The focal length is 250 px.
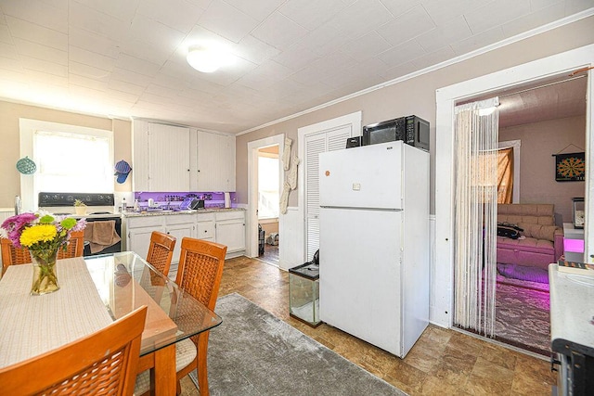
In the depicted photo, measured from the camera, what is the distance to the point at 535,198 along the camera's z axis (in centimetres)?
467

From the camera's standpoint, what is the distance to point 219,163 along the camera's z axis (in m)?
5.09

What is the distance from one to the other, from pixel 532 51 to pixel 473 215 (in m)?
1.36

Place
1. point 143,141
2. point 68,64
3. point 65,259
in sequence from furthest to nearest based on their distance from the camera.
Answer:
point 143,141
point 68,64
point 65,259

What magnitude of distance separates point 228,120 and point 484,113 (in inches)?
138

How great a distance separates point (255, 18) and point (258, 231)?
395 centimetres

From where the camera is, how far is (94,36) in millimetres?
1936

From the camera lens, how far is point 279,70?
2.49 meters

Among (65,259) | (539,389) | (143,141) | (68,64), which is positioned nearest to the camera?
(539,389)

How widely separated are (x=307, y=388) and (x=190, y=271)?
1.11 meters

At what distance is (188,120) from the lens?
422 centimetres

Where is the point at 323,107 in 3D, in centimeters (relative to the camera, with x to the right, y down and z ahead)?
(37, -128, 353)

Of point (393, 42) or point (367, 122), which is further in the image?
point (367, 122)

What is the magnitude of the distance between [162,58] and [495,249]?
340cm

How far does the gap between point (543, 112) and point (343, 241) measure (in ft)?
14.3

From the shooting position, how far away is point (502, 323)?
2.45 meters

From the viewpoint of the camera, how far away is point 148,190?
13.7ft

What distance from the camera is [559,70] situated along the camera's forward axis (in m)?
1.85

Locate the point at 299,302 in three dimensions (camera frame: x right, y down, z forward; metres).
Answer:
(0.03, 1.14, 2.72)

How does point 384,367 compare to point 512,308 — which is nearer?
point 384,367

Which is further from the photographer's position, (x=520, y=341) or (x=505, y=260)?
(x=505, y=260)

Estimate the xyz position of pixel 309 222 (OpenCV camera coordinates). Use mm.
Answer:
(185, 355, 3705)

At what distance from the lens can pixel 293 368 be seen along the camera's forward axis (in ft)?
6.13
